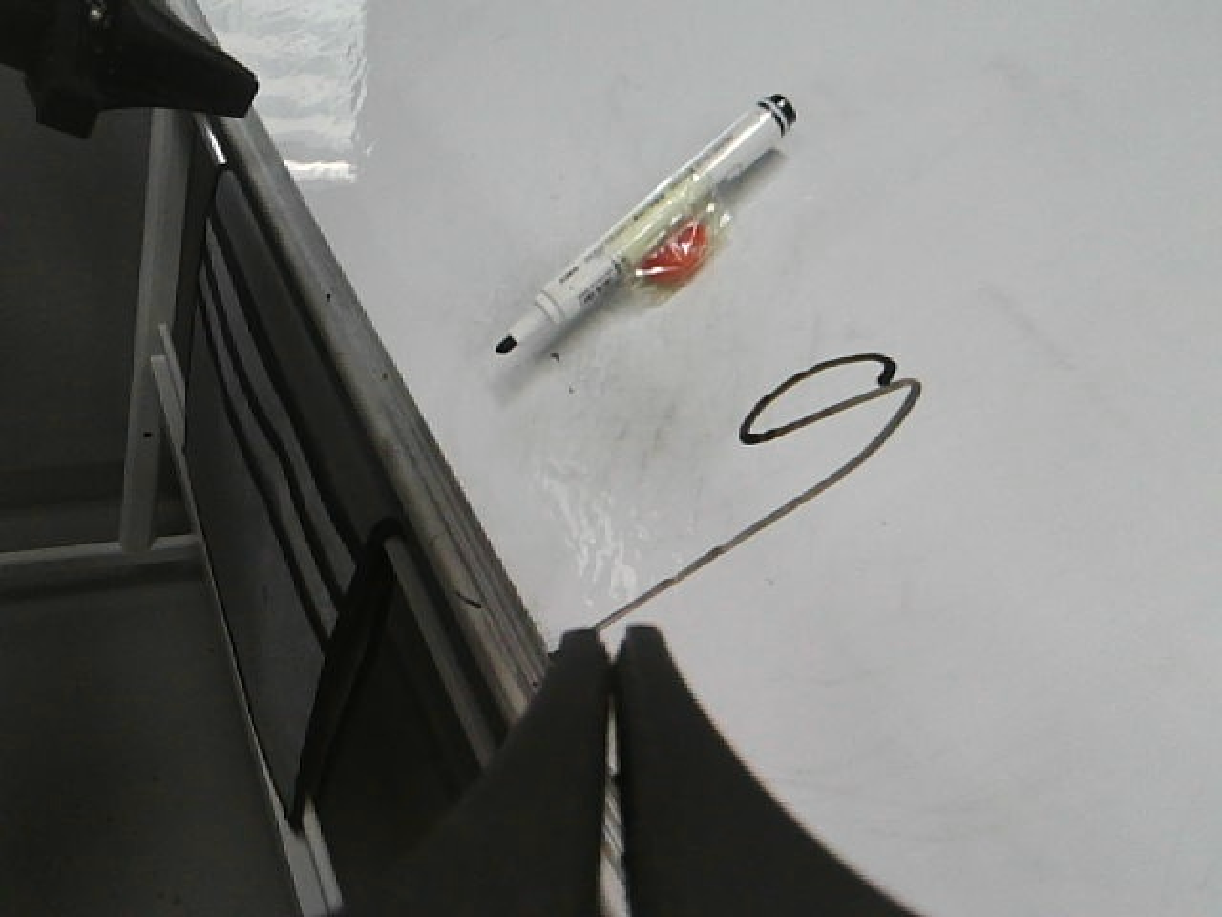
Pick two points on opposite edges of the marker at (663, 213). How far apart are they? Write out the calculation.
True span ≈ 13.7 cm
Endpoints: (504, 353), (790, 102)
Span in pixels = √((790 − 504)² + (353 − 102)²) = 381 px
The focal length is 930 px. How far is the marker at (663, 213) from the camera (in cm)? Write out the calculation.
Depth = focal length × true span ÷ span in pixels = 930 × 13.7 ÷ 381 = 33.4 cm
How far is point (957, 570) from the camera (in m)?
0.260
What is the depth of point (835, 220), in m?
0.333
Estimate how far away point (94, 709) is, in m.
1.131
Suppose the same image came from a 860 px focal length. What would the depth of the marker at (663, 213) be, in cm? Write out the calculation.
Depth = focal length × true span ÷ span in pixels = 860 × 13.7 ÷ 381 = 30.9 cm
